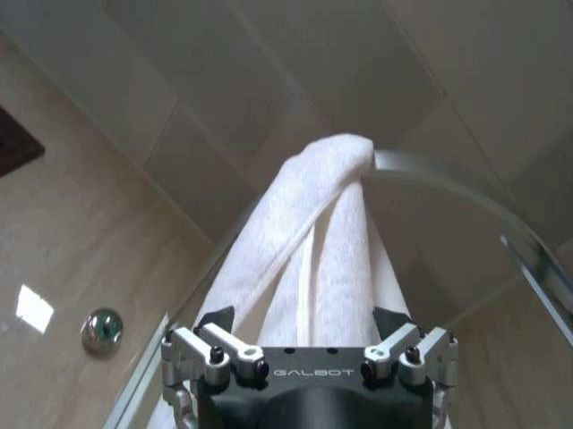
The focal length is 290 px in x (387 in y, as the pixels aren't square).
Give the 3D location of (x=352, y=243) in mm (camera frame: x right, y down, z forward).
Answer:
(58, 16, 263)

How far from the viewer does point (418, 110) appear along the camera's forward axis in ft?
2.757

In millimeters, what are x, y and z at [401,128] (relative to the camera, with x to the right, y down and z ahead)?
(337, -205, 866)

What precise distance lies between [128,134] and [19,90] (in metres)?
0.313

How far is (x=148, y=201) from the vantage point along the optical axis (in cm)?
104.2

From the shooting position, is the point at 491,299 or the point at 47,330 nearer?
the point at 47,330

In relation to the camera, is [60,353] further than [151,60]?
No

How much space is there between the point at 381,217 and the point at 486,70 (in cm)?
41.5

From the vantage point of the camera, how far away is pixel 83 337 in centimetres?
71.3

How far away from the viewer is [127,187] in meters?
1.010

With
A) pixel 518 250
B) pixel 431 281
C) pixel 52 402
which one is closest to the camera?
pixel 518 250

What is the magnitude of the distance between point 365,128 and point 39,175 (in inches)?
37.52

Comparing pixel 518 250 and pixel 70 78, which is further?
pixel 70 78

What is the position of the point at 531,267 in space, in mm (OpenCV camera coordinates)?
(425, 63, 505)

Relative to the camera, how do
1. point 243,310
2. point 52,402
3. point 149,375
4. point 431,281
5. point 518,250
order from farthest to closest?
point 431,281 > point 149,375 > point 52,402 > point 518,250 > point 243,310

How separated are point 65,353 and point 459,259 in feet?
3.776

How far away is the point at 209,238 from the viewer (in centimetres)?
113.8

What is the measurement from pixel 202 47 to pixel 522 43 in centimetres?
86.8

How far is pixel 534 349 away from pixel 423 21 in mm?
770

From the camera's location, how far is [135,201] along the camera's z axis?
1007 mm

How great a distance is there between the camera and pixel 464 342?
1024 mm

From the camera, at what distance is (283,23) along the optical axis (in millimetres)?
813

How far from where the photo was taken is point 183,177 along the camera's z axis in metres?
1.055
